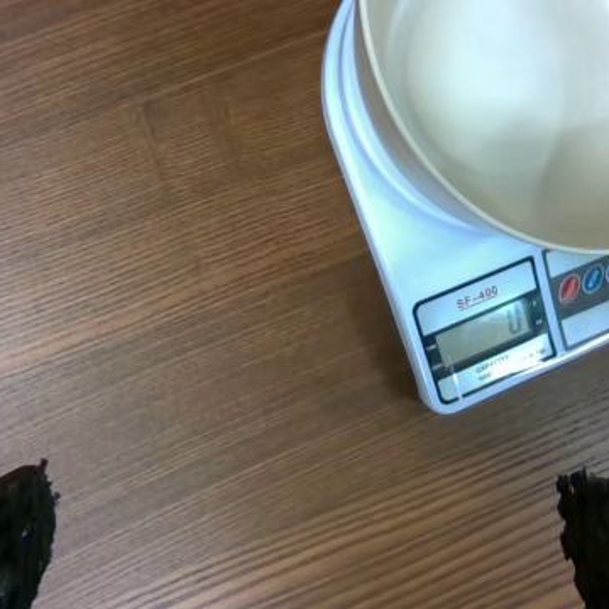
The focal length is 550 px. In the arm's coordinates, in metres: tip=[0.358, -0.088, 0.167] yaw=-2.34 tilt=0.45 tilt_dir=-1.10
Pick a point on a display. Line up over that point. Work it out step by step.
Display: pixel (494, 329)
Spot straight below the gripper: (263, 361)
Offset right in the image ≈ 0.114 m
Offset up in the image ≈ 0.017 m
Image right, in the arm's axes = (cos(yaw), sin(yaw)) = (cos(-2.34), sin(-2.34)) = (-0.696, -0.718)
Image up, in the arm's axes = (-sin(yaw), cos(yaw)) = (0.718, -0.696)
Move = offset right · image right + offset up · image up = 0.114 · (-0.696, -0.718) + 0.017 · (0.718, -0.696) = (-0.067, -0.094) m
New position = tip + move = (0.358, -0.088) + (-0.067, -0.094) = (0.291, -0.182) m
Distance to move = √((-0.067)² + (-0.094)²) = 0.115 m
Lined up before the move (within 0.02 m)? 0.115 ≥ 0.02, so no
